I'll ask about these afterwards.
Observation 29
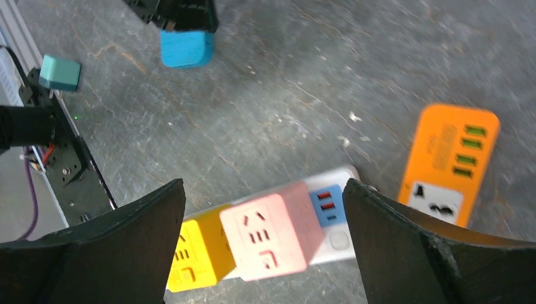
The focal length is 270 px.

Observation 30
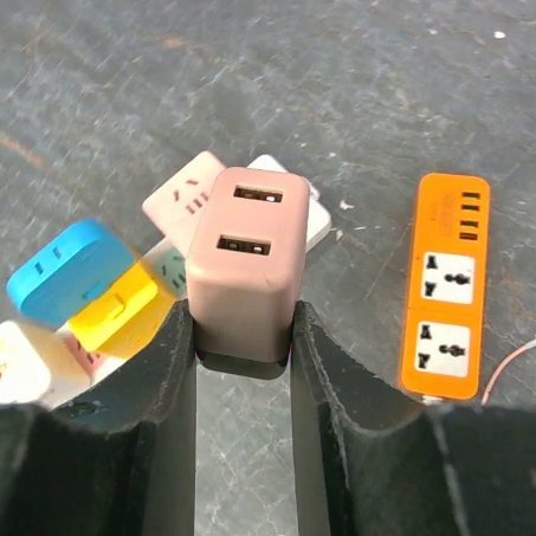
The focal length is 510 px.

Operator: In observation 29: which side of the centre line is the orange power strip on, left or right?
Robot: Right.
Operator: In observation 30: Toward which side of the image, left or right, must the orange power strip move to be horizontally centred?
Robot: Left.
